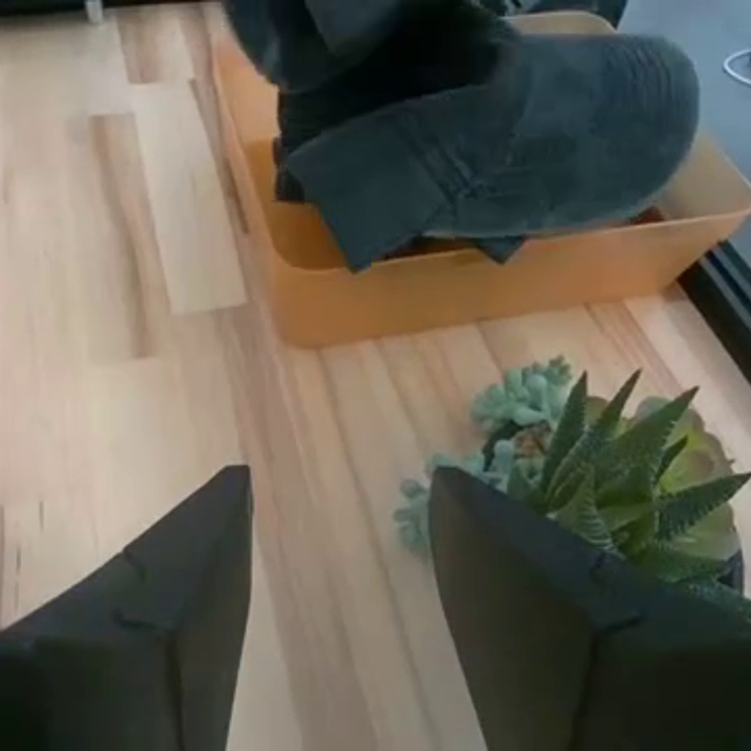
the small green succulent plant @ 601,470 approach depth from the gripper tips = 8.1 cm.
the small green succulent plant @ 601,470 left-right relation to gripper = Right.
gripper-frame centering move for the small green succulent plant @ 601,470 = Right by 8.3 cm, then down by 3.9 cm.
